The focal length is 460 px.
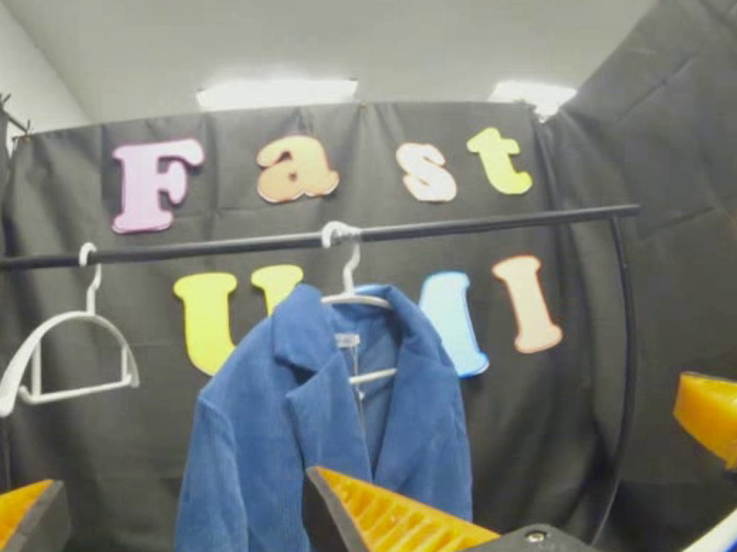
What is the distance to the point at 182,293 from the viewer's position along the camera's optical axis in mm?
1099

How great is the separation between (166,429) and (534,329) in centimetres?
98.1

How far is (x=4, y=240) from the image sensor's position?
3.315 feet

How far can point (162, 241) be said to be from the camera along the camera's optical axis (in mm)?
1162

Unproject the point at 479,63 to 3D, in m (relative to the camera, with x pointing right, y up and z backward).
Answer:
(0.888, 1.515, -2.706)

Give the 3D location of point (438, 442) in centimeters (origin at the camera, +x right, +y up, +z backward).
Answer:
(10.0, -21.7, -51.2)

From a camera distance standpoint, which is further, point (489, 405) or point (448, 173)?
point (448, 173)

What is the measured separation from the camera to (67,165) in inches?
45.27

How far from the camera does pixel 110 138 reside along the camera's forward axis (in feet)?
4.016

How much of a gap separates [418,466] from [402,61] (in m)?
2.814

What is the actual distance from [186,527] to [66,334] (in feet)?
2.942

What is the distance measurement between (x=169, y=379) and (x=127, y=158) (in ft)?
2.606

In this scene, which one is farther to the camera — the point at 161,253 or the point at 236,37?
the point at 236,37

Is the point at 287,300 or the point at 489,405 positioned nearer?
the point at 287,300

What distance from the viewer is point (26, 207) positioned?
1.046 m

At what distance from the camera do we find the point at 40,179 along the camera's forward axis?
1.110 meters

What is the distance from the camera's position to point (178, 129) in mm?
1283

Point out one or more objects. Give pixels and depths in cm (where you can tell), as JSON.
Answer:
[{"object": "rail", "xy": [300, 240], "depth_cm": 53.4}, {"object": "jacket", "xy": [254, 497], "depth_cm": 36.6}, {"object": "empty hanger", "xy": [63, 355]}]
